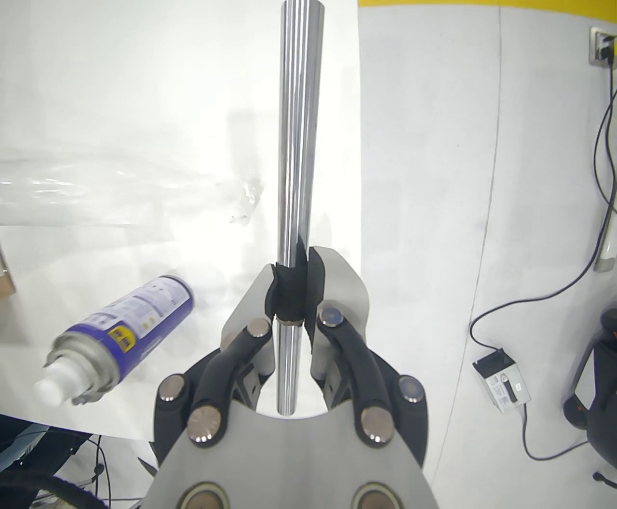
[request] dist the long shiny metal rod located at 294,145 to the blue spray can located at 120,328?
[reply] Around 14.6 centimetres
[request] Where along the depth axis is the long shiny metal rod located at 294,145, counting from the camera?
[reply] Around 9.1 centimetres
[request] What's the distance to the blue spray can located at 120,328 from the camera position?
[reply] Around 14.1 centimetres
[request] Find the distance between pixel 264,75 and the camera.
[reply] Around 15.5 centimetres
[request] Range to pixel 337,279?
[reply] Around 10.0 centimetres
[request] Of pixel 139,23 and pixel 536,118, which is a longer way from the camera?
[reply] Pixel 536,118
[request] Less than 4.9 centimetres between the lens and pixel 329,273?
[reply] No
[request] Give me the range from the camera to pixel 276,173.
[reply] Around 17.5 centimetres
